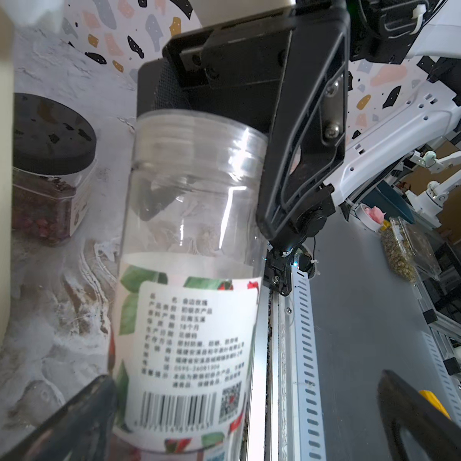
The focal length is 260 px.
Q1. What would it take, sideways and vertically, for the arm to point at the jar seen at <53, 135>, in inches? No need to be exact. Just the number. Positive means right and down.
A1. (-7, -2)

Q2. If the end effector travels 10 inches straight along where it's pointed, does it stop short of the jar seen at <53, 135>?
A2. No.

